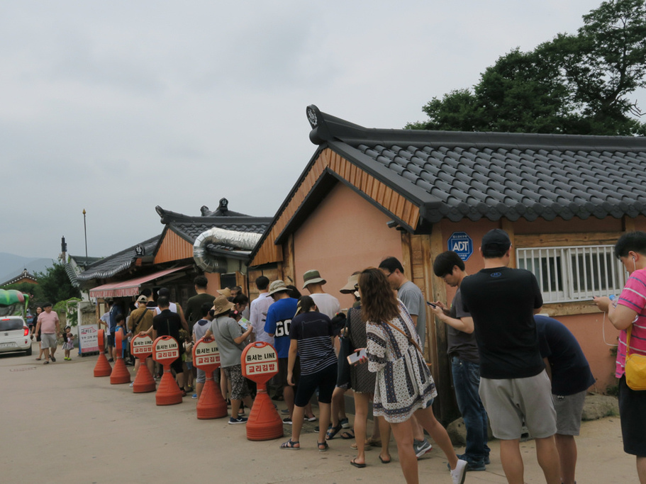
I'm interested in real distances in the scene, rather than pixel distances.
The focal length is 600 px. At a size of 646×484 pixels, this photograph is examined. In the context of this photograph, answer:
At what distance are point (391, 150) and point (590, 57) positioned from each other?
26369 mm

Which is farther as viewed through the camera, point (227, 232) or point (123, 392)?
point (227, 232)

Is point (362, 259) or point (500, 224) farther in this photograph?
point (362, 259)

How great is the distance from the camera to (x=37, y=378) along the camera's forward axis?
14.8m

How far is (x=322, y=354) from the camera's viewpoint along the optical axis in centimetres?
668

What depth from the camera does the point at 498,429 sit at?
4101 mm

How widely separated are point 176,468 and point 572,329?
495 centimetres

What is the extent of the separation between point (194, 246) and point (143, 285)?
122 inches

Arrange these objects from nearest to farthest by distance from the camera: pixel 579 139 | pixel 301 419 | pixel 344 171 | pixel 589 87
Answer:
pixel 301 419 → pixel 344 171 → pixel 579 139 → pixel 589 87

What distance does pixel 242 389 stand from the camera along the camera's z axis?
8.22 metres

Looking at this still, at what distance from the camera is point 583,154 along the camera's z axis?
9545 millimetres

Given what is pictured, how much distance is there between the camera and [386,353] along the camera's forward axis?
16.0 feet

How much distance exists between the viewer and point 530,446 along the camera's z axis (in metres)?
6.06

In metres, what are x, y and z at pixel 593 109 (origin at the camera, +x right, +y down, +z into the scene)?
(13.65, -6.70, 30.64)

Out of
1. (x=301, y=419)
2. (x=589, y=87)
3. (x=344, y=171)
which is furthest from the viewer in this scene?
(x=589, y=87)

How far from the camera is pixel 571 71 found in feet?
101

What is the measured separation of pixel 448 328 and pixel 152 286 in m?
13.1

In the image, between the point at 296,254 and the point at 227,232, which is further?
the point at 227,232

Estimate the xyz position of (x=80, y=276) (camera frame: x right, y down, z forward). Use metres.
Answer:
(-9.31, 1.33, 23.11)

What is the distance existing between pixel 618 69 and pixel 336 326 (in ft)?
95.5

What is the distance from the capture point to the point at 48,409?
10147 mm

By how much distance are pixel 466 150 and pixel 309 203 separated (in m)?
2.53

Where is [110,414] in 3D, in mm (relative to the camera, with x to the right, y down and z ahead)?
(-3336, 2710, 9471)
